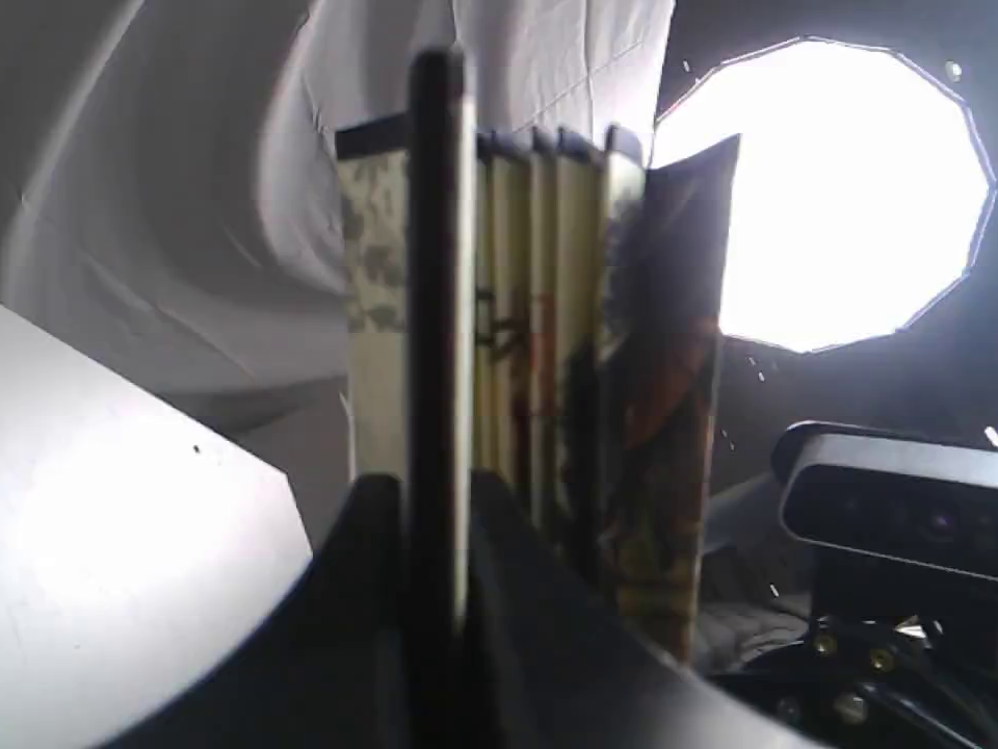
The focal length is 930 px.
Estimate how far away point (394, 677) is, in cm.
7.2
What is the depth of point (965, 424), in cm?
358.5
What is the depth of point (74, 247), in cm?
149.2
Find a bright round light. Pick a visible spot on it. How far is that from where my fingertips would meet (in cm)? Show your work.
Where the fingertips would meet: pixel (423, 546), depth ≈ 12.2 cm
Bright round light: pixel (815, 199), depth ≈ 237.5 cm
Ahead = object depth - fingertip depth = 237.5 - 12.2 = 225.3 cm
Right of the fingertips ≈ 102.0 cm
Down from the fingertips ≈ -33.2 cm
Total distance = √(ahead² + right² + down²) = √(225.3² + 102.0² + (-33.2)²) = 249.5 cm
